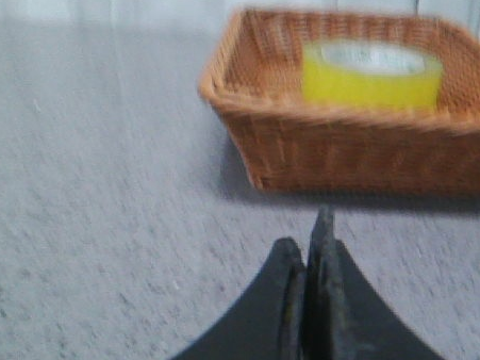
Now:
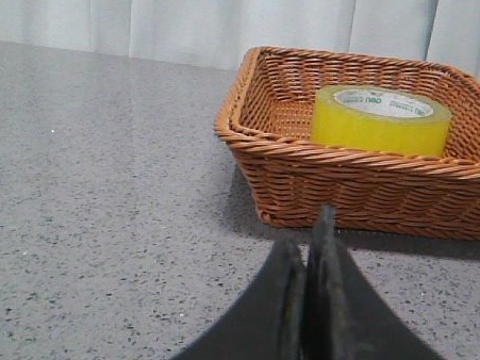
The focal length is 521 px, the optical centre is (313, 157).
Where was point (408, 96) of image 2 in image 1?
[398, 51]
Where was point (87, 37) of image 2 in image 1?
[67, 6]
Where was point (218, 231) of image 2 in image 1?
[211, 201]
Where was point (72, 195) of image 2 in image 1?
[60, 171]
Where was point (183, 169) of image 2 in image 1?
[172, 139]
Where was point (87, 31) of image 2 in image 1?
[66, 0]
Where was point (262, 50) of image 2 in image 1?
[246, 9]
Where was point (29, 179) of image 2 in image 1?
[14, 156]
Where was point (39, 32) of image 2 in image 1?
[17, 3]
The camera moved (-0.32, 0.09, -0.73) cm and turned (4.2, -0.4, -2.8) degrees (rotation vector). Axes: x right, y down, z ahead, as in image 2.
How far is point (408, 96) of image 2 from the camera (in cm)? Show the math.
Same point in image 1: (398, 51)
Lens distortion: small
Without the rotation = (398, 51) rotated by (-4.2, 0.4, 2.8) degrees = (405, 94)
Parallax in x = 405 - 408 = -3 px, too small to triangulate
Depth by eye ≈ 45.8 cm
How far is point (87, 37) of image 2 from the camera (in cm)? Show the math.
Same point in image 1: (67, 6)
Lens distortion: small
Without the rotation = (67, 6) rotated by (-4.2, 0.4, 2.8) degrees = (83, 36)
Parallax in x = 83 - 87 = -4 px, too small to triangulate
Depth by eye ≈ 74.7 cm
